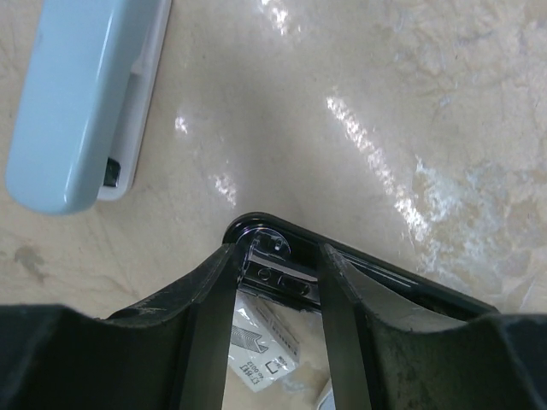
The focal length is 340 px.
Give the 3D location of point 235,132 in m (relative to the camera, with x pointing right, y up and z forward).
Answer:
(-0.021, 0.037, 0.161)

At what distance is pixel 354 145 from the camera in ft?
0.529

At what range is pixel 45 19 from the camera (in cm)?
11.2

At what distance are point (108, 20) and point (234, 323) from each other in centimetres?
13.8

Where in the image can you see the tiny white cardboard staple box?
[261, 350]

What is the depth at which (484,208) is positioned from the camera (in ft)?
0.548

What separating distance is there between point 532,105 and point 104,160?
189 mm

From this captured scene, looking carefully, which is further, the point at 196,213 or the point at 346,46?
the point at 196,213

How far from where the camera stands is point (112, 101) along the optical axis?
0.402ft

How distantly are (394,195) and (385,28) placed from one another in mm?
76

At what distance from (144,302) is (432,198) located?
141 mm

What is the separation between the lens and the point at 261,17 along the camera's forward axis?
0.485ft

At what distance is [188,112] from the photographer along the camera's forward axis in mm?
160

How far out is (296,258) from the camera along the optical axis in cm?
15.8

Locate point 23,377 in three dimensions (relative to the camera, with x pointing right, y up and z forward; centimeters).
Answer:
(-2.4, -1.5, 3.1)

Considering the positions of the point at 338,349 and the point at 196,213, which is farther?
the point at 196,213

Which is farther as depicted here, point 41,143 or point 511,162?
point 511,162

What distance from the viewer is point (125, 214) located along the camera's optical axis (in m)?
0.174
